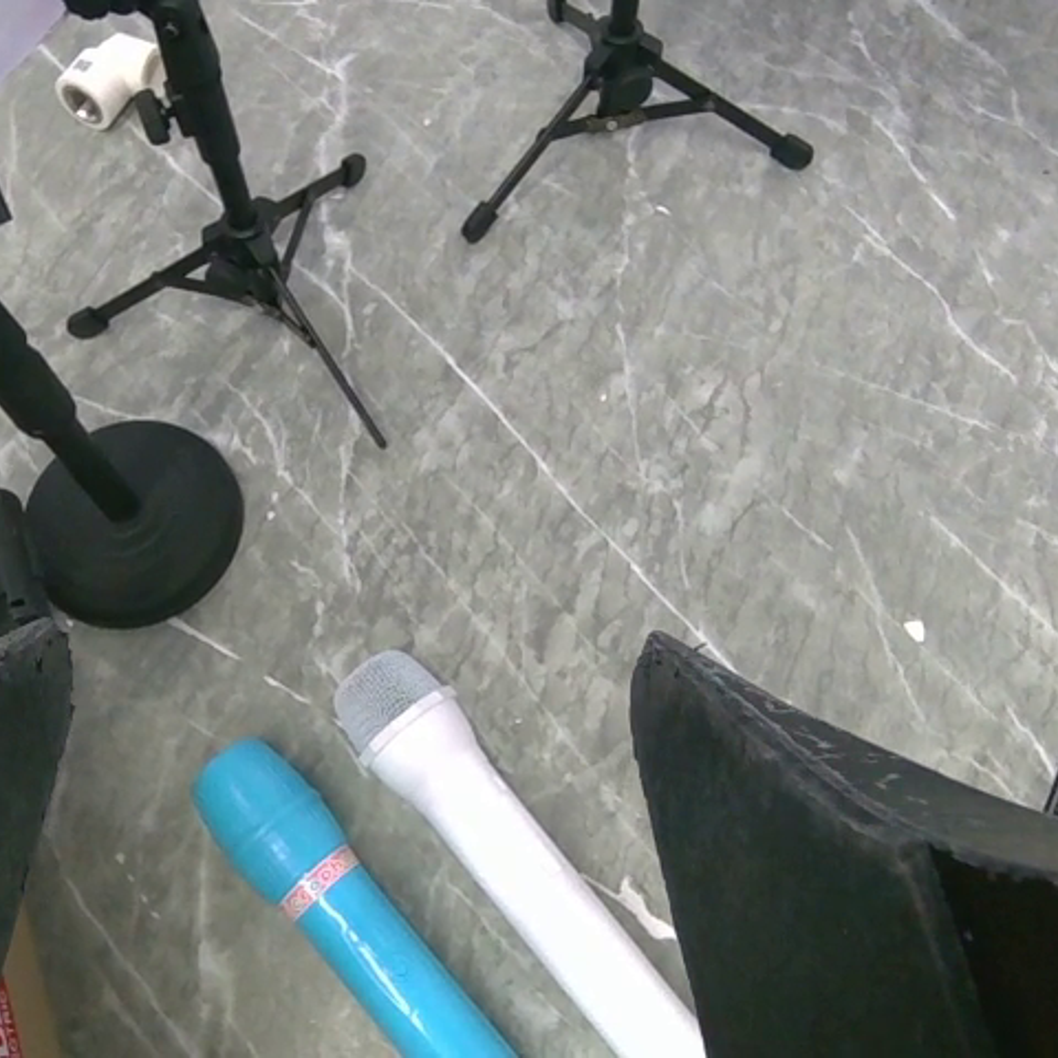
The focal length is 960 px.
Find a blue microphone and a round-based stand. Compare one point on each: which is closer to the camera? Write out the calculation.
Blue microphone: at (272, 825), depth ≈ 37.7 cm
Round-based stand: at (128, 571), depth ≈ 45.6 cm
Comparison: 37.7 < 45.6
Closer: blue microphone
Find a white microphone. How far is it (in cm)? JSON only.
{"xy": [395, 706], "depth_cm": 38.7}
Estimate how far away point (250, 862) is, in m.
0.38
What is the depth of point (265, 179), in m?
0.57
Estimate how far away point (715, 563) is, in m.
0.45
